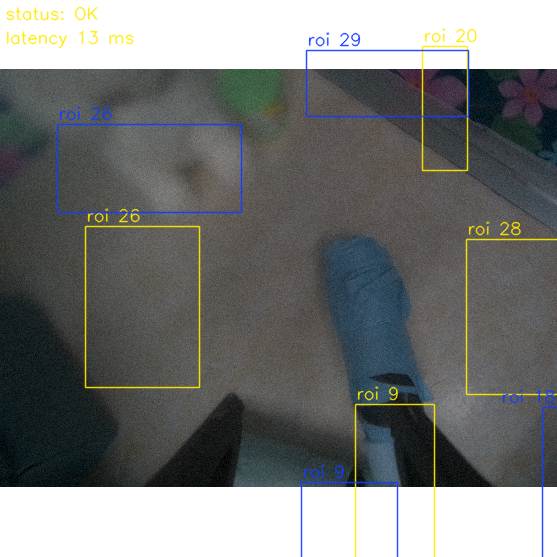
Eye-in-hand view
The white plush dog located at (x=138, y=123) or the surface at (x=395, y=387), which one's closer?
The surface at (x=395, y=387).

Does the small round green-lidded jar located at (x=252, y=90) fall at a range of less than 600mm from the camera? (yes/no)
Yes.

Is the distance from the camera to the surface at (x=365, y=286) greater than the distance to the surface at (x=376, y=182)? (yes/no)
No.

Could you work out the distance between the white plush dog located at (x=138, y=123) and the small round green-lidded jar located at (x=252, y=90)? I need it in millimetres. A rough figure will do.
117mm.

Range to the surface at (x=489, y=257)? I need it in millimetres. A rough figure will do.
193mm.

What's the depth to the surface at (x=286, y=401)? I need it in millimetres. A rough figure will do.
224mm.

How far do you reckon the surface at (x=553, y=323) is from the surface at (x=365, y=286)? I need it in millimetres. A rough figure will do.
168mm.

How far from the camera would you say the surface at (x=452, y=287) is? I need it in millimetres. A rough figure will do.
198mm.

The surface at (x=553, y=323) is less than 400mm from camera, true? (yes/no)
Yes.

